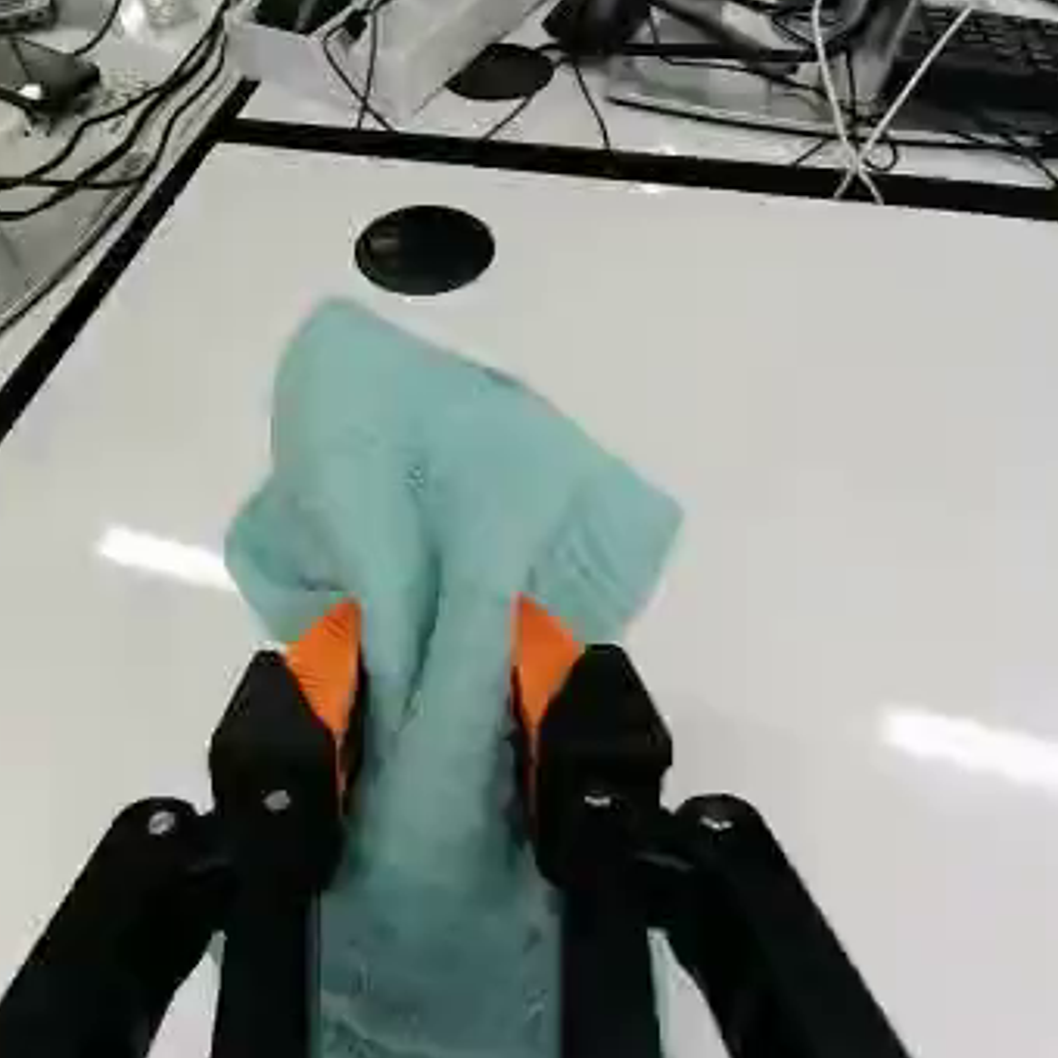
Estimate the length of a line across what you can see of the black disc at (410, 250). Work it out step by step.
True size ≈ 8.6 cm
Edges: (356, 250), (493, 250)
Size in the image = 493 - 356 = 137 px
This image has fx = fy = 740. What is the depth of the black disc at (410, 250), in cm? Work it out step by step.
Depth = focal length * true size / size in the image = 740 * 8.6 / 137 = 46.5 cm
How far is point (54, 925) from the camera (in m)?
0.105
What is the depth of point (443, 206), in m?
0.490
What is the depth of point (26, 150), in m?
0.630
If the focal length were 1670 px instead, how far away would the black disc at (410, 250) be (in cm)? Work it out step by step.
Depth = focal length * true size / size in the image = 1670 * 8.6 / 137 = 104.8 cm
